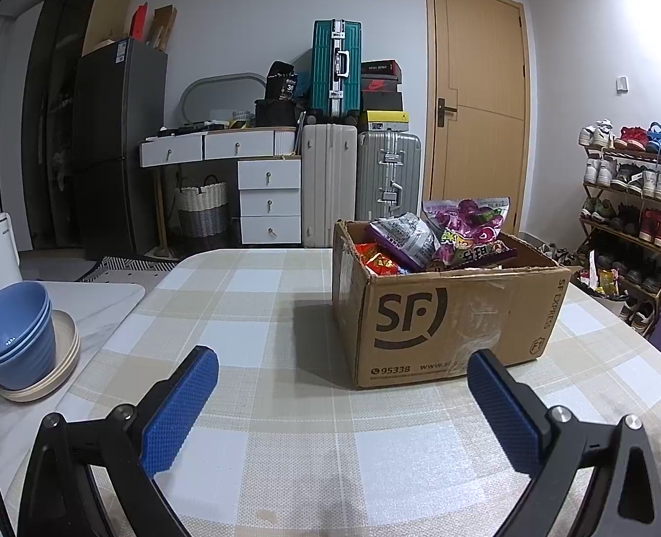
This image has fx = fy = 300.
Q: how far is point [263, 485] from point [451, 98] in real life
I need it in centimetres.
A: 301.6 cm
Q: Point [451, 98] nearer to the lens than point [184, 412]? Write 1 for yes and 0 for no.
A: 0
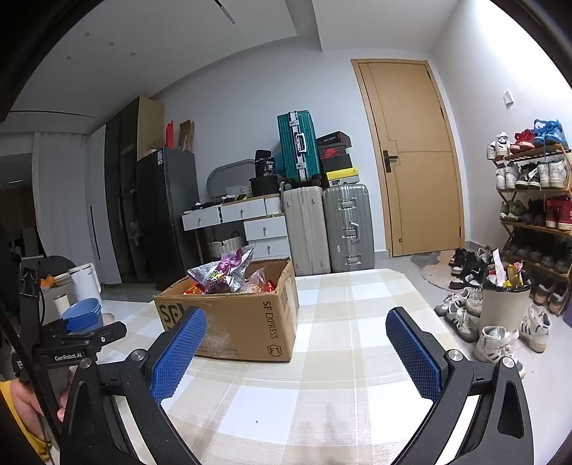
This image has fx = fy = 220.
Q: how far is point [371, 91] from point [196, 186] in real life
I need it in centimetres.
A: 264.7 cm
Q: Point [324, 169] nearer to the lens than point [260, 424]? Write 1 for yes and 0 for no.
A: 0
